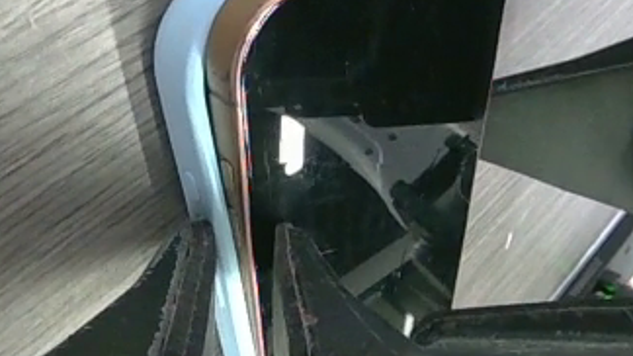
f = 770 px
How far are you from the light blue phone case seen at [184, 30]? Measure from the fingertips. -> Distance is 0.046 m.
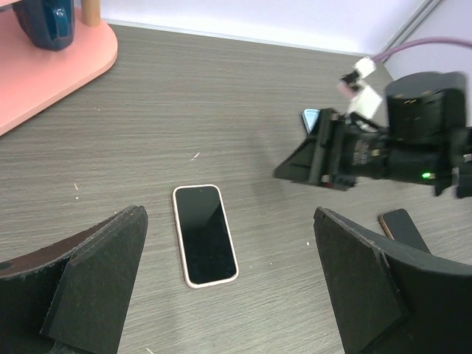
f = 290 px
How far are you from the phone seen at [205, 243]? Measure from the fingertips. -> Distance is 0.277 m.
